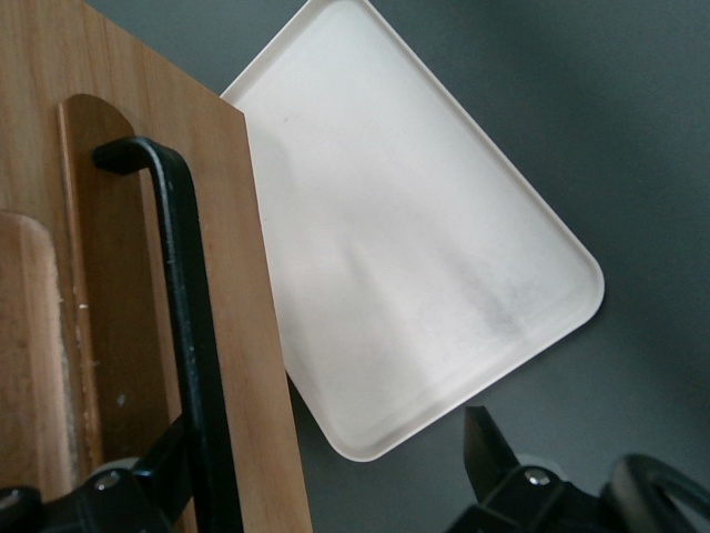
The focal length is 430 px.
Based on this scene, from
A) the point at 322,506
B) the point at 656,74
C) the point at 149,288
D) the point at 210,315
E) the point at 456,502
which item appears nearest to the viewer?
the point at 210,315

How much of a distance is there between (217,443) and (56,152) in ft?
0.361

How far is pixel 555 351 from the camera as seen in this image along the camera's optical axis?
1.082 feet

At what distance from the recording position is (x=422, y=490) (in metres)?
0.364

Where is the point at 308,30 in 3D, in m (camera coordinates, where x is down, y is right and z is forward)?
(-0.233, -0.051, 0.418)

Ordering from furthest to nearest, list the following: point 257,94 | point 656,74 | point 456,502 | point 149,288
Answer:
point 257,94 → point 456,502 → point 656,74 → point 149,288

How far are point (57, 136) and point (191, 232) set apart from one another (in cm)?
5.7

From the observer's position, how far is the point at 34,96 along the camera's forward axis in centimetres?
14.1

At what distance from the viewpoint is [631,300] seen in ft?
1.024

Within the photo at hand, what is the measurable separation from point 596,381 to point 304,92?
1.181 ft

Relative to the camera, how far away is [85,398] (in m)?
0.129

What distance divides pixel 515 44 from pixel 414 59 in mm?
84

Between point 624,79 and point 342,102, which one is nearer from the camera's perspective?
point 624,79

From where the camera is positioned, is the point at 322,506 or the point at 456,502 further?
the point at 322,506

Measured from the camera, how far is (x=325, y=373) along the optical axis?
39.7 cm

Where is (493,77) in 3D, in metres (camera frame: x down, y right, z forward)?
(-0.157, 0.110, 0.353)

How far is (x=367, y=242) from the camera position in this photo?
1.273 ft

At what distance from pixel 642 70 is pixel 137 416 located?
1.265 feet

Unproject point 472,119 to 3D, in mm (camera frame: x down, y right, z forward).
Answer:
(-122, 92, 351)

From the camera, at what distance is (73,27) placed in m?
0.161

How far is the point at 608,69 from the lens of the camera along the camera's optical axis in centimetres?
32.2

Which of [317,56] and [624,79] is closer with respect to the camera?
[624,79]
